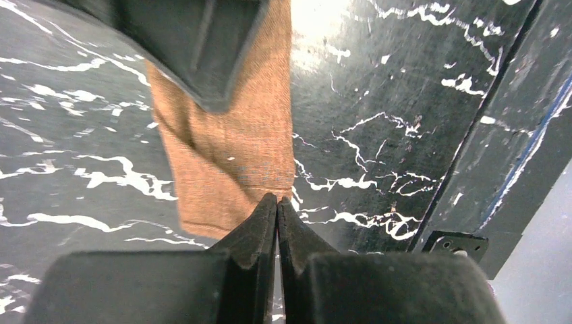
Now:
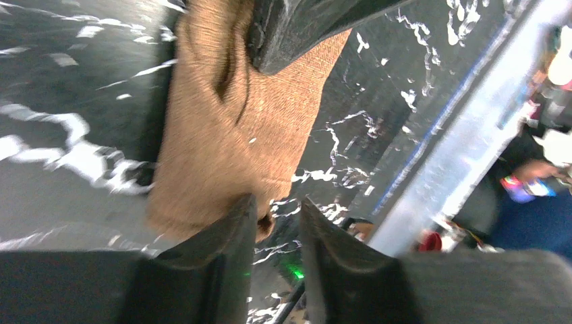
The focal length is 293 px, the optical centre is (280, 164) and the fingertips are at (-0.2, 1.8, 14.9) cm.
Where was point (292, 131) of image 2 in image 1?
[262, 146]
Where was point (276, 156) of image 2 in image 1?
[266, 168]
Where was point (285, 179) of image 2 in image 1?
[283, 187]
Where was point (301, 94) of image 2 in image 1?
[262, 116]
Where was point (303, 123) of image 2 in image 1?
[272, 138]
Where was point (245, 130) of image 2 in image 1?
[220, 153]
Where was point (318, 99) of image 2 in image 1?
[280, 116]
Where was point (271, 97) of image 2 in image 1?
[233, 126]
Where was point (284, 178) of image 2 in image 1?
[282, 187]
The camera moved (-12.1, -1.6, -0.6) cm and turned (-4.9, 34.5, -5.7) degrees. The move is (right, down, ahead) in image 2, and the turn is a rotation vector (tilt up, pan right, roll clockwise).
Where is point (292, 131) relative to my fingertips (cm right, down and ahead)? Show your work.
In image 1: (262, 146)
Lens distortion: small
Corrected for the turn = (262, 146) rotated by (4.9, -34.5, 5.7) degrees = (54, 99)
Disparity in x = 54 - 292 = -238 px
Pixels from centre = 54 - 280 = -226 px
Depth = (focal length · move right - pixels from centre · move ahead) / disparity = (293 · (-12.1) - (-226) · (-0.6)) / (-238) = (-3545.3 - 135.6) / (-238) = -3680.9 / (-238) = 15.5 cm
Right of the camera = (x - centre x) · depth / focal length = (292 - 280) · 15.5 / 293 = 0.6 cm
Down from the camera = (y - centre y) · depth / focal length = (131 - 164) · 15.5 / 293 = -1.7 cm
From the fingertips = (right, down, depth) - fingertips = (0.6, -1.7, 15.5) - (-0.2, 1.8, 14.9) = (0.8, -3.5, 0.6) cm
Between the fingers? no
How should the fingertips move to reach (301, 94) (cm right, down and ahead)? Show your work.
In image 1: (262, 116)
Lens distortion: small
Corrected for the turn = (262, 116) rotated by (4.9, -34.5, 5.7) degrees = (57, 60)
Disparity in x = 57 - 301 = -244 px
Pixels from centre = 57 - 280 = -223 px
Depth = (focal length · move right - pixels from centre · move ahead) / disparity = (293 · (-12.1) - (-223) · (-0.6)) / (-244) = (-3545.3 - 133.8) / (-244) = -3679.1 / (-244) = 15.1 cm
Right of the camera = (x - centre x) · depth / focal length = (301 - 280) · 15.1 / 293 = 1.1 cm
Down from the camera = (y - centre y) · depth / focal length = (94 - 164) · 15.1 / 293 = -3.6 cm
From the fingertips = (right, down, depth) - fingertips = (1.1, -3.6, 15.1) - (-0.2, 1.8, 14.9) = (1.3, -5.4, 0.2) cm
Between the fingers? no
